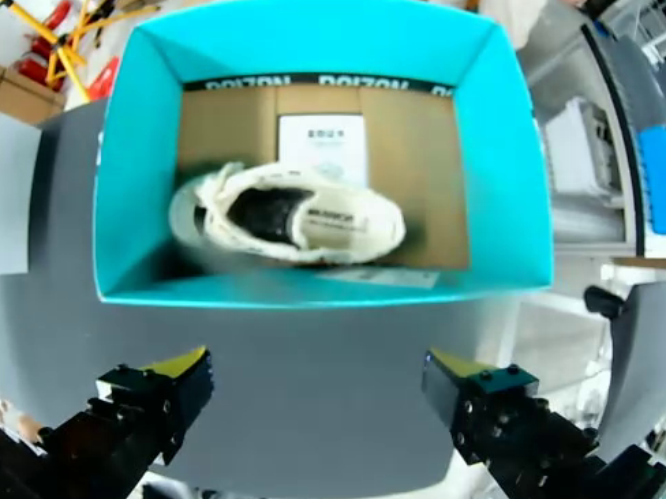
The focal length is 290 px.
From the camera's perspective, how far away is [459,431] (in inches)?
3.04

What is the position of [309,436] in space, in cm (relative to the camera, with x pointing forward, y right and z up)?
(34.7, -3.1, -26.5)

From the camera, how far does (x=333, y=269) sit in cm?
31.6

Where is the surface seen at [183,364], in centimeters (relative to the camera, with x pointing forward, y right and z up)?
(9.0, -5.4, -4.2)

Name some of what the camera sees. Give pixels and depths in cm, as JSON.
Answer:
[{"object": "teal box", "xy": [130, 176], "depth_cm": 23.1}]

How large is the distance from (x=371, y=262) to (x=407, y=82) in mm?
244

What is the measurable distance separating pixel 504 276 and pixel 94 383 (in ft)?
2.04

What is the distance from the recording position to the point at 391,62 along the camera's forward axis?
295 mm

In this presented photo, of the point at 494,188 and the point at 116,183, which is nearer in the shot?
the point at 116,183

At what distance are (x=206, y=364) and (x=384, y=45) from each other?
34.3 cm

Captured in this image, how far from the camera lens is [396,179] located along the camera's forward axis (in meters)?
0.35

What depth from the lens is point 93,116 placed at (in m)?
0.33

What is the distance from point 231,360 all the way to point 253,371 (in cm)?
3.2

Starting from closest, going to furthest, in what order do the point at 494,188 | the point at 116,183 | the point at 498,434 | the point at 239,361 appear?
the point at 498,434
the point at 116,183
the point at 494,188
the point at 239,361

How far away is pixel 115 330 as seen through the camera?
32.9 cm

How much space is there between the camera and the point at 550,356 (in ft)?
1.23

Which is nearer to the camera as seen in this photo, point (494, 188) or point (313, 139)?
point (494, 188)

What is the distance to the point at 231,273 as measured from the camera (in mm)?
318
